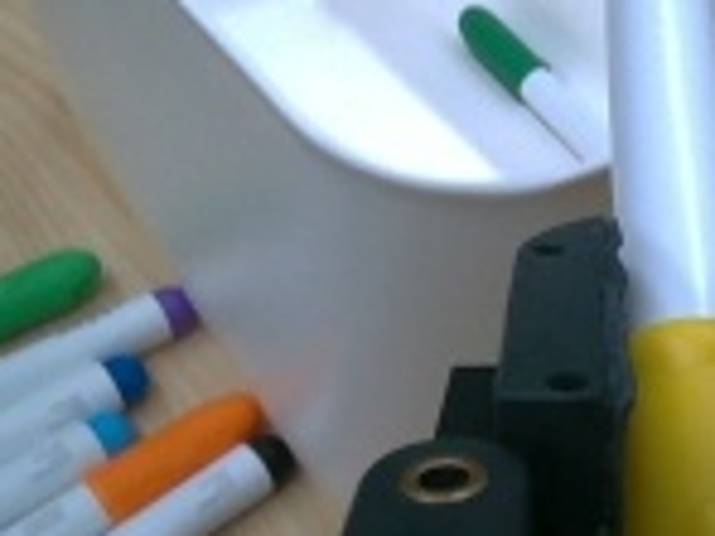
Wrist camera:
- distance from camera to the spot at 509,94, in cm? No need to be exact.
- Approximately 40 cm.
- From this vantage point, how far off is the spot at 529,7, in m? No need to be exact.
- Estimated at 0.40 m.
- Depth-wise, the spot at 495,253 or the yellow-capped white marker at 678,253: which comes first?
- The closer one is the yellow-capped white marker at 678,253.
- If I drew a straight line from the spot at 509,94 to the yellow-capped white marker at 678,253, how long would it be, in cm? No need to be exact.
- 30 cm or so.
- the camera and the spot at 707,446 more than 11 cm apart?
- Nope.
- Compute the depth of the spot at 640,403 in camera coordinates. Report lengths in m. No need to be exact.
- Roughly 0.09 m.
